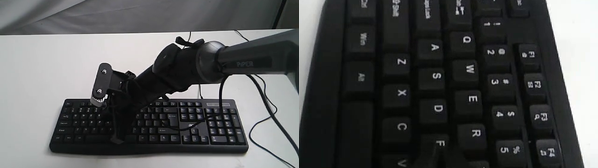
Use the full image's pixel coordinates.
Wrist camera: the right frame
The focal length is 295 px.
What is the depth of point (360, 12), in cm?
17.2
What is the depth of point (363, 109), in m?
0.151
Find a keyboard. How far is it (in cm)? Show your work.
Position in the image: (364, 92)
Edge pixels: (300, 120), (572, 120)
Apparent size = 572 − 300 = 272 px
Real size ≈ 14.3 cm
Depth = focal length × real size / apparent size = 295 × 14.3 / 272 = 15.5 cm
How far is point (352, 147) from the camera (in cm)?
14.4
